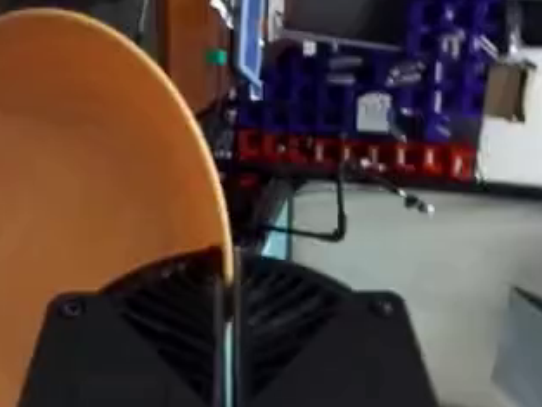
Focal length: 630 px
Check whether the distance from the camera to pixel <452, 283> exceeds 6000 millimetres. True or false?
false

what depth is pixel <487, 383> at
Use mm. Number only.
2728

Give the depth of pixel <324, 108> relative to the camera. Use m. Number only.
4.137

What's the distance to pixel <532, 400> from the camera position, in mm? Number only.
2455

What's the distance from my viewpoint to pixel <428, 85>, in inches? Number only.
150.1

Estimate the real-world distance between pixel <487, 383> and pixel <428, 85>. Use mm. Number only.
1809

